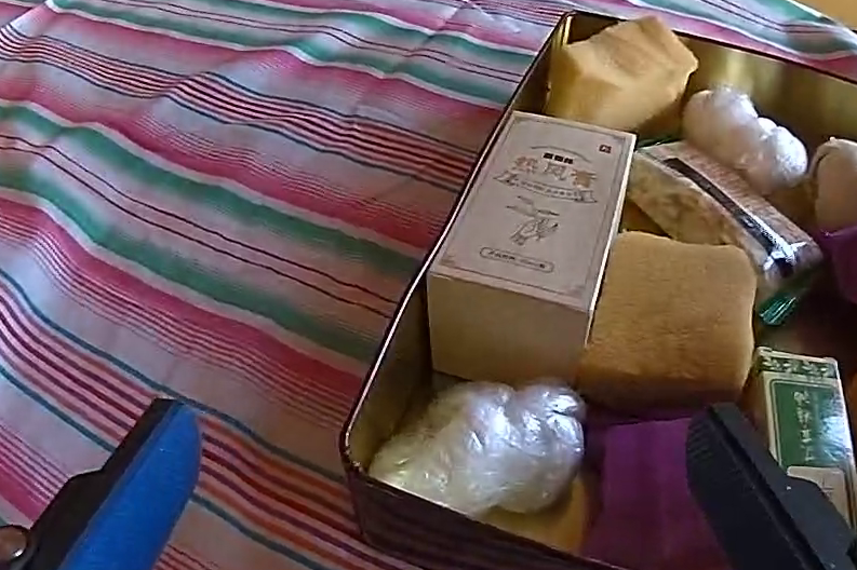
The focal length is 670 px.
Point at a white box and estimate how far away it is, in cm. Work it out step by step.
Position in the image: (513, 280)
Edge pixels: (448, 229), (603, 270)
Span in the image = √((603 − 448)² + (270 − 229)²) = 160 px
Real span ≈ 5.0 cm
Distance from the camera = focal length × real span / span in the image = 670 × 5.0 / 160 = 20.9 cm
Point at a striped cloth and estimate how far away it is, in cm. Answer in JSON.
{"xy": [177, 158], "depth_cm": 32.0}
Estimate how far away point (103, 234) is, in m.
0.280
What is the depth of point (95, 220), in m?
0.284
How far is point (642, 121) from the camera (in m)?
0.301
